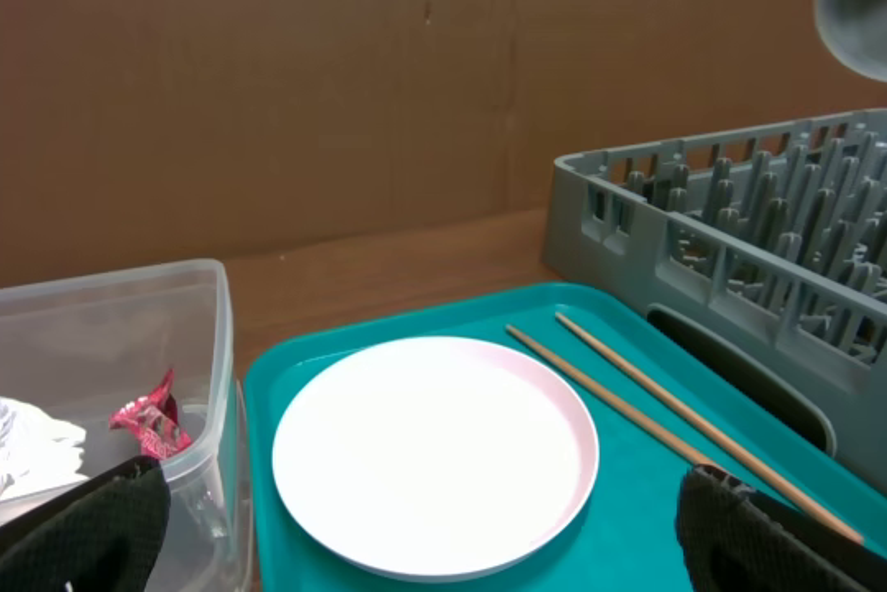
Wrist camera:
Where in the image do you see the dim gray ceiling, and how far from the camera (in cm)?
This photo doesn't show any dim gray ceiling.
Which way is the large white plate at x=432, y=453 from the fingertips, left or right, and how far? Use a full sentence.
Lining my fingers up with the large white plate at x=432, y=453 takes a sideways move of 0.5 centimeters to the right.
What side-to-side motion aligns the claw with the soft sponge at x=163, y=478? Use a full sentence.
I don't see a soft sponge.
